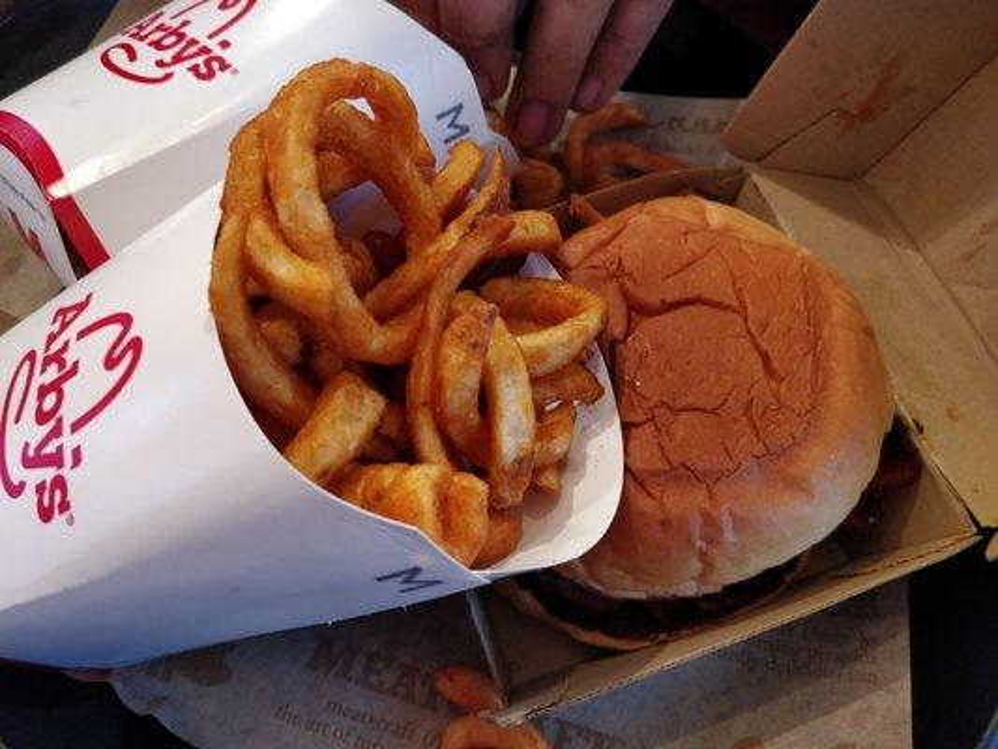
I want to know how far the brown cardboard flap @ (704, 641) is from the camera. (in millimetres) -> About 357mm from the camera.
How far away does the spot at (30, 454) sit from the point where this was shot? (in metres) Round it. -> I'd say 0.31m.
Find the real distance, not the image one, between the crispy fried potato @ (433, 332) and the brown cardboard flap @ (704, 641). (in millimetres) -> Close to 114mm.
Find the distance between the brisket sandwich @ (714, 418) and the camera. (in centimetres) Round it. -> 35cm from the camera.
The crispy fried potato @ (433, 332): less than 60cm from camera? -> Yes
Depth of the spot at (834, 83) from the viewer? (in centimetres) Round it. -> The spot at (834, 83) sits about 40cm away.
